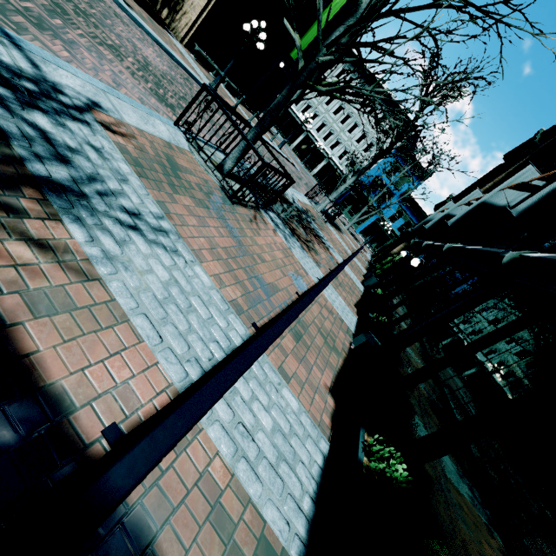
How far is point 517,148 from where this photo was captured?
77.6ft

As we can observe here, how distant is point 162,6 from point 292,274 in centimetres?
1960

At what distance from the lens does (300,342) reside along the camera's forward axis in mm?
4145

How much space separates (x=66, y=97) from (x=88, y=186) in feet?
5.21

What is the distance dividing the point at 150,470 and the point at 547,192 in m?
7.09

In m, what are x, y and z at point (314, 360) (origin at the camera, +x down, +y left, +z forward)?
(1.24, -0.55, 4.16)

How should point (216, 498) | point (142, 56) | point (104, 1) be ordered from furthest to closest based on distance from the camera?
point (104, 1) → point (142, 56) → point (216, 498)

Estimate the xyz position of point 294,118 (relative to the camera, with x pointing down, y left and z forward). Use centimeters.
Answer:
(-2278, -230, 3972)

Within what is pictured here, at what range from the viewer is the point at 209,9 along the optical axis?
1528cm

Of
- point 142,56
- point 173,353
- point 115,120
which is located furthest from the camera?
point 142,56

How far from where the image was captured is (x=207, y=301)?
299cm

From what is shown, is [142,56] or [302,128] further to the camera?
[302,128]

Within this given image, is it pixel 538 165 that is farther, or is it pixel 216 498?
pixel 538 165

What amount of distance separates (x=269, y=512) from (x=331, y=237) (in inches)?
521

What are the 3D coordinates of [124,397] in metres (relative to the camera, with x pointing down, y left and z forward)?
(0.76, 0.98, 1.77)

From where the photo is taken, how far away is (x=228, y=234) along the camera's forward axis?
4586 mm

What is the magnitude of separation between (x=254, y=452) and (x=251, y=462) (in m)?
0.09

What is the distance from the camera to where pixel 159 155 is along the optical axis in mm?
4406

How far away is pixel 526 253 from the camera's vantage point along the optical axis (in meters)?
5.15

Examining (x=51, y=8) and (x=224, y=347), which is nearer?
(x=224, y=347)

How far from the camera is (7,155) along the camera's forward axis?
7.26 ft

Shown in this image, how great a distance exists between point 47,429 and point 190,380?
935 millimetres

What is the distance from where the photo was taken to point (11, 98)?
8.50 ft
